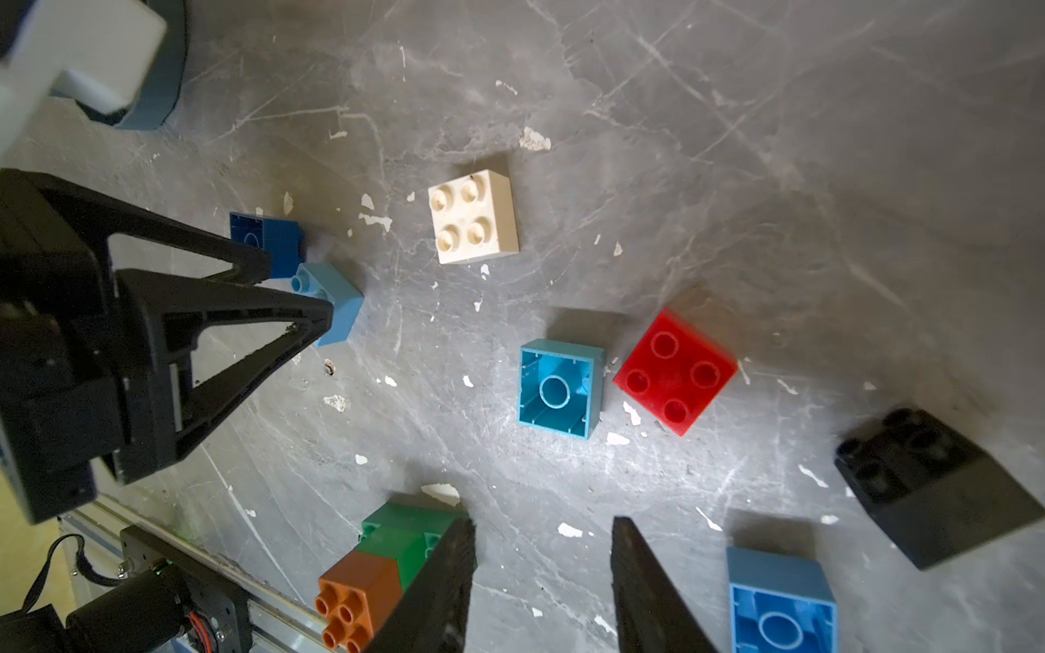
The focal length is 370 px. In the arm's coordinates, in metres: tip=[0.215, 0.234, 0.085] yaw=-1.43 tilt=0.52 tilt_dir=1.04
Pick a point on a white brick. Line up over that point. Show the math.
White brick: pixel (469, 202)
Where the gripper would land: (608, 422)
Error right in the picture ~ -0.056 m
Error up in the picture ~ 0.090 m
Picture right, in the arm's axes = (cos(yaw), sin(yaw)) = (cos(-1.43), sin(-1.43)) = (0.140, -0.990)
Picture up, in the arm's axes = (-sin(yaw), cos(yaw)) = (0.990, 0.140)
Move = error right * picture right + error up * picture up = -0.056 * (0.140, -0.990) + 0.090 * (0.990, 0.140) = (0.081, 0.068) m
Target = tip + move = (0.215, 0.234) + (0.081, 0.068) = (0.296, 0.302) m
Length of the move = sqrt(0.081**2 + 0.068**2) = 0.106 m
Lined up before moving (within 0.02 m)? 0.106 >= 0.02, so no
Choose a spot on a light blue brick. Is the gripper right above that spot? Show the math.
Light blue brick: pixel (317, 279)
Where the gripper would land: (608, 422)
Error right in the picture ~ -0.158 m
Error up in the picture ~ 0.059 m
Picture right, in the arm's axes = (cos(yaw), sin(yaw)) = (cos(-1.43), sin(-1.43)) = (0.140, -0.990)
Picture up, in the arm's axes = (-sin(yaw), cos(yaw)) = (0.990, 0.140)
Move = error right * picture right + error up * picture up = -0.158 * (0.140, -0.990) + 0.059 * (0.990, 0.140) = (0.036, 0.165) m
Target = tip + move = (0.215, 0.234) + (0.036, 0.165) = (0.251, 0.399) m
Length of the move = sqrt(0.036**2 + 0.165**2) = 0.169 m
Lined up (within 0.02 m)? 0.169 >= 0.02, so no
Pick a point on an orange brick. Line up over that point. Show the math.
Orange brick: pixel (361, 590)
Where the gripper would land: (608, 422)
Error right in the picture ~ -0.097 m
Error up in the picture ~ -0.069 m
Picture right, in the arm's axes = (cos(yaw), sin(yaw)) = (cos(-1.43), sin(-1.43)) = (0.140, -0.990)
Picture up, in the arm's axes = (-sin(yaw), cos(yaw)) = (0.990, 0.140)
Move = error right * picture right + error up * picture up = -0.097 * (0.140, -0.990) + (-0.069) * (0.990, 0.140) = (-0.082, 0.086) m
Target = tip + move = (0.215, 0.234) + (-0.082, 0.086) = (0.133, 0.320) m
Length of the move = sqrt((-0.082)**2 + 0.086**2) = 0.119 m
Lined up before moving (within 0.02 m)? 0.119 >= 0.02, so no
